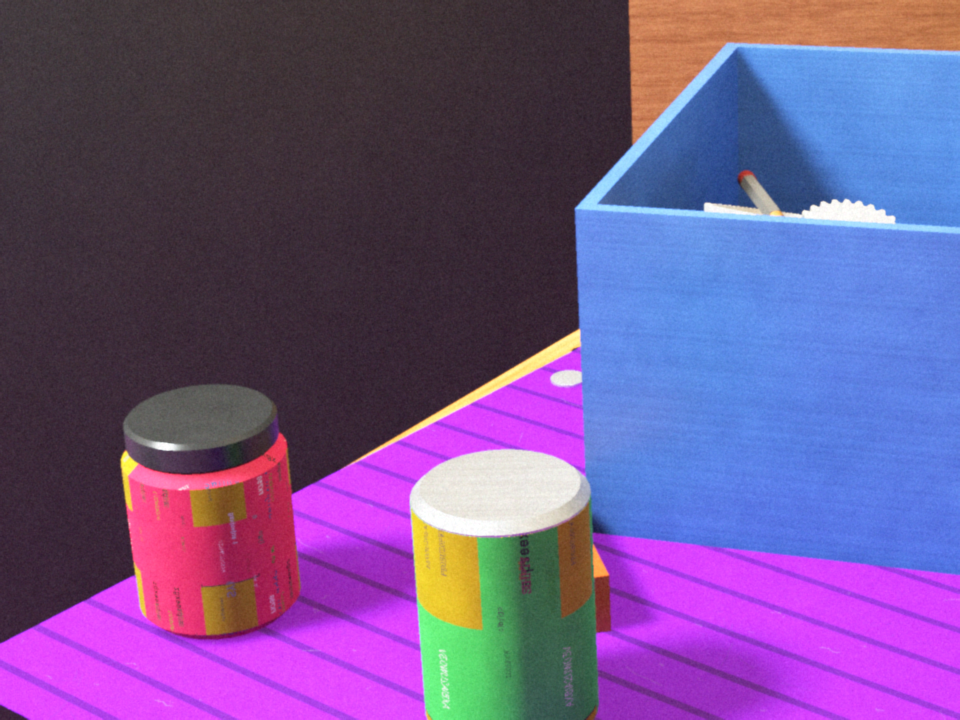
Tell which is farther away: the can at <506, 588> or the surface at <455, 453>.
surface at <455, 453>
I want to know how far the surface at <610, 436> is from the jar at <210, 511>. Measure in centimetres. No need to be exact.
20
Estimate the distance that separates the coin at <567, 378> and the pencil at <758, 194>. Measure in centimetres. No need to be exact.
17
quick q: the jar at <210, 511> under 40 cm from the cam? Reply YES or NO.
NO
How much is the distance from the surface at <673, 330> to the can at <506, 588>? Measure in centimetres. No need to be exact.
21
